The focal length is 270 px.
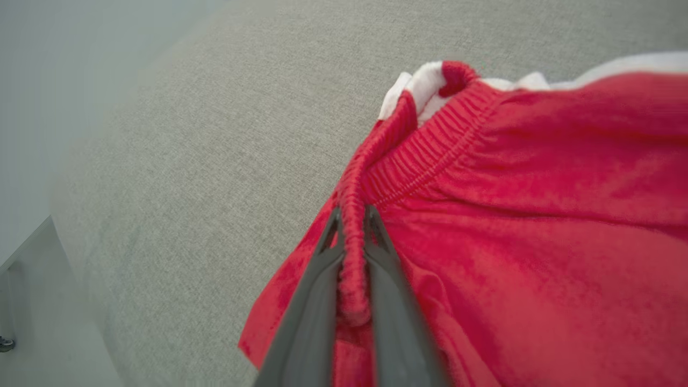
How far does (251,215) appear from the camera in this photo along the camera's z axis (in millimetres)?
173

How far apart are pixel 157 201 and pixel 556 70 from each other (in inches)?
11.87

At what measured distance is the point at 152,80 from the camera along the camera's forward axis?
0.323 m

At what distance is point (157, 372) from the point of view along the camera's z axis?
15.1 cm

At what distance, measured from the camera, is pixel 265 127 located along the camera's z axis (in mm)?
209

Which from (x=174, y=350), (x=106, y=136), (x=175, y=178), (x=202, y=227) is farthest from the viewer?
(x=106, y=136)

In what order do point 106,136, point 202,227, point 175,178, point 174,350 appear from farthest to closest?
point 106,136, point 175,178, point 202,227, point 174,350

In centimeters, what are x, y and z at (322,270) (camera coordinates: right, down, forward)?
(-0.6, 2.2, 7.4)

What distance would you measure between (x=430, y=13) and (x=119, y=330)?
0.349 metres

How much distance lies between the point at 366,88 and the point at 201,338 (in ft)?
0.645

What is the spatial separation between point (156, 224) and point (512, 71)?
27.7 cm

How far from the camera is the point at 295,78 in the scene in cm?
23.1

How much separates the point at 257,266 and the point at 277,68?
0.185 metres

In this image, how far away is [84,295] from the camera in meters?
0.203

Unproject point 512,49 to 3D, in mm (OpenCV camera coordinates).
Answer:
(121, -103, 186)

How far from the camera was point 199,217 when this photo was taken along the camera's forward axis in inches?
7.34

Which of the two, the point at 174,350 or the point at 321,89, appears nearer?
the point at 174,350

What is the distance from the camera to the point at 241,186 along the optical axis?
187 mm

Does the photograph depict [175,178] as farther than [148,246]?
Yes

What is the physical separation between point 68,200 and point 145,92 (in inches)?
5.74

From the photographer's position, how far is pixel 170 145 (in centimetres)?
23.6

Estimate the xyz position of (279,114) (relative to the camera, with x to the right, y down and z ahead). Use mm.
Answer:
(-51, -62, 212)

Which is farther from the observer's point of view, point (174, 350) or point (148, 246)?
point (148, 246)
